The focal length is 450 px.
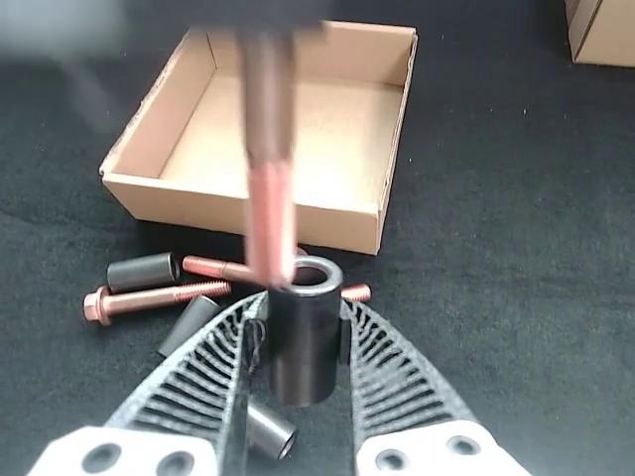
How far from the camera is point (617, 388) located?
20.5 centimetres

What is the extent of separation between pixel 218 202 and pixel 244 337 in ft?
0.48

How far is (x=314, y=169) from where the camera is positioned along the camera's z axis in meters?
0.30

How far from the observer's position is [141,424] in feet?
0.27

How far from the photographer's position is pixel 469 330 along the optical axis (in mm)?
225

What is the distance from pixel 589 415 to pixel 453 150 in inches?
6.74

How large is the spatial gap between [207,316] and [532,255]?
7.01 inches

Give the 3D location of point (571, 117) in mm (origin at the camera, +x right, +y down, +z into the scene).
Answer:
(167, -83, 309)

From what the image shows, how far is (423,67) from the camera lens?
13.58 inches

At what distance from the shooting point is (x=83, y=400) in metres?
0.22

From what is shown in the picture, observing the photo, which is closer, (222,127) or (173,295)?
(173,295)

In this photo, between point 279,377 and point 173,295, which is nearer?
point 279,377

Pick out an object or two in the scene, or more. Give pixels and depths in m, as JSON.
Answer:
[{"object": "black sleeve", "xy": [303, 342], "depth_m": 0.117}, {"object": "cardboard box", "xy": [337, 226], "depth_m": 0.237}]

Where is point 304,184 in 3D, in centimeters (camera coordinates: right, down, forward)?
(-1.6, -3.5, 29.0)

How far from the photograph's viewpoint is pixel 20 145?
0.32 meters

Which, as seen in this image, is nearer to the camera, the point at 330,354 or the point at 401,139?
the point at 330,354

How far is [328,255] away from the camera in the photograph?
0.839 ft

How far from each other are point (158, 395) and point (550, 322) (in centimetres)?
19.9
